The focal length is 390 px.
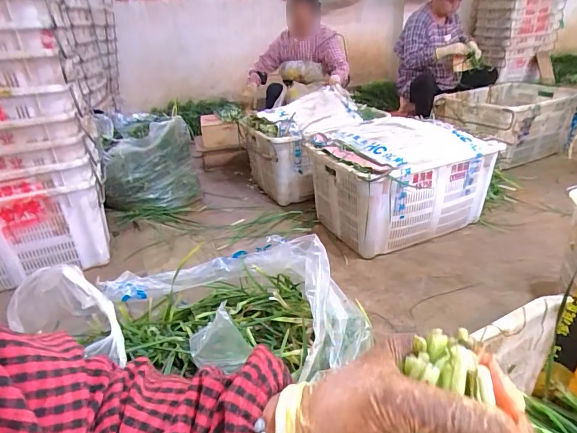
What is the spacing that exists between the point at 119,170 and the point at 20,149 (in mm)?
528

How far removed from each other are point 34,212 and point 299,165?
115.2cm

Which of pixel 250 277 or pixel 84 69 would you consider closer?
pixel 250 277

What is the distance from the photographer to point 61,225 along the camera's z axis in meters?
1.444

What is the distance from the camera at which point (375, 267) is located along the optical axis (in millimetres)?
1513

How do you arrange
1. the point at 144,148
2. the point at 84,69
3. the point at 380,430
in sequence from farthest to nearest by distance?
the point at 84,69, the point at 144,148, the point at 380,430

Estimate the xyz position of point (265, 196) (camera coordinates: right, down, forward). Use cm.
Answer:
(-12.4, -11.0, 214.2)

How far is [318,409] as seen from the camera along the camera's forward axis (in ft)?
0.755

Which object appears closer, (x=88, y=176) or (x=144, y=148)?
(x=88, y=176)

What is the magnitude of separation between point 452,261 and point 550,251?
455mm

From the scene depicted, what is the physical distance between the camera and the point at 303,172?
1.988 metres

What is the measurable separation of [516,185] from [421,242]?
2.813 ft

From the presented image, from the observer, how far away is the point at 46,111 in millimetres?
1261

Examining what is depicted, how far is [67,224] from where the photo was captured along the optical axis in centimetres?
145.2

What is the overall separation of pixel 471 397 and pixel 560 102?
2.720 metres

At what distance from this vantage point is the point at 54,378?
248mm

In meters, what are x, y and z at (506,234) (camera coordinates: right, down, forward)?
(0.929, 0.077, 1.666)

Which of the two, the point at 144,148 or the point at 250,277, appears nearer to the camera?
the point at 250,277

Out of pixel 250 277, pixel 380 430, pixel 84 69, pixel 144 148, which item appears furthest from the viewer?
pixel 84 69

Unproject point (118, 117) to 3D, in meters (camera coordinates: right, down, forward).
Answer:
(-0.929, -0.539, 2.136)

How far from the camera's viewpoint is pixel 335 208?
5.464ft

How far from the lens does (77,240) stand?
1497mm

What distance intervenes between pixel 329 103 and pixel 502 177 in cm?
102.0
